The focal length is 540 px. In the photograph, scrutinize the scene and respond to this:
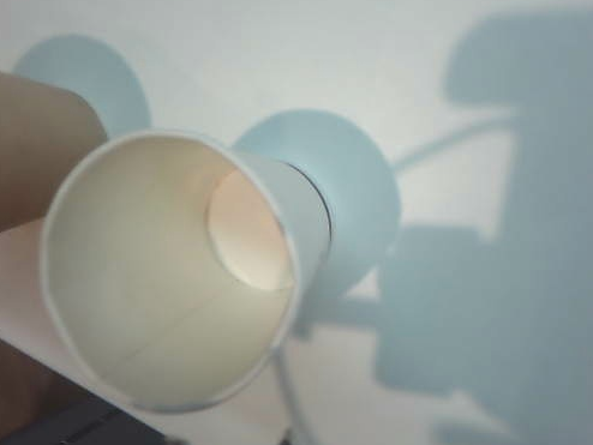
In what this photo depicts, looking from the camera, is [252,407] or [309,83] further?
[252,407]

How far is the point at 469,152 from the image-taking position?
7.76 inches

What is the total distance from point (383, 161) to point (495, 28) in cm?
5.8

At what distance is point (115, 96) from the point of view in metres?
0.235

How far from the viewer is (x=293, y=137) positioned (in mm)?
215

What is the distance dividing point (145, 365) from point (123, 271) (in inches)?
1.31

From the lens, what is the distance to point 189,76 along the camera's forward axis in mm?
224

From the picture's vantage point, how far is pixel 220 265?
0.757 ft

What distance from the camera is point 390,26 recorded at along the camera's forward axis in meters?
0.199

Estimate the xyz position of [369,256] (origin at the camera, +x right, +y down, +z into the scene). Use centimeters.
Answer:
(2.8, 1.3, 21.3)

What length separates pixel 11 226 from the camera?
0.202 metres

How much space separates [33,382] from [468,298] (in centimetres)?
129.1

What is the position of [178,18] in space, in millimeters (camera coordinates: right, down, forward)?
(-48, -83, 222)

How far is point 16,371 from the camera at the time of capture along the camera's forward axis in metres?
1.261

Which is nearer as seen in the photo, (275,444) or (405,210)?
(405,210)

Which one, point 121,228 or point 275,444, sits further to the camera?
point 275,444

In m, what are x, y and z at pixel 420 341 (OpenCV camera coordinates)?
(0.048, 0.046, 0.212)

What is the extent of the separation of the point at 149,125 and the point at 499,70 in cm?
14.0

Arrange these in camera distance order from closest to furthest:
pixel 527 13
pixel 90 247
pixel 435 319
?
1. pixel 90 247
2. pixel 527 13
3. pixel 435 319

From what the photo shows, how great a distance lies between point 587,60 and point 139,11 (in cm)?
17.0

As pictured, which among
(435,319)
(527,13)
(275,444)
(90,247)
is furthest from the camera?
(275,444)

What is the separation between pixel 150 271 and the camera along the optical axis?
0.191 metres

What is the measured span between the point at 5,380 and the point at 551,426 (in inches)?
53.56
